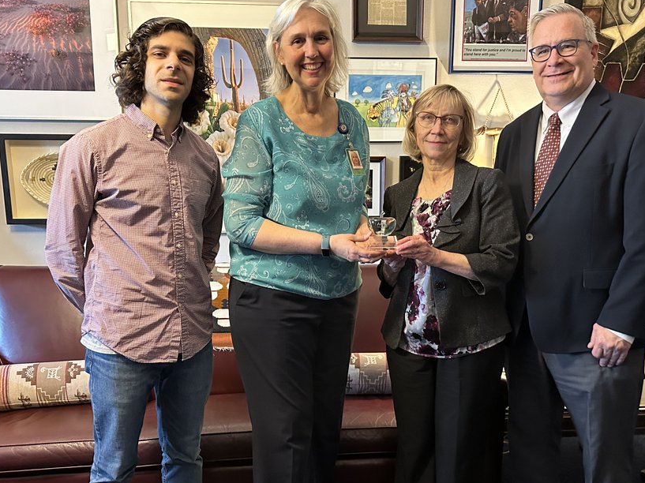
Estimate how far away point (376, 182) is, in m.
2.924
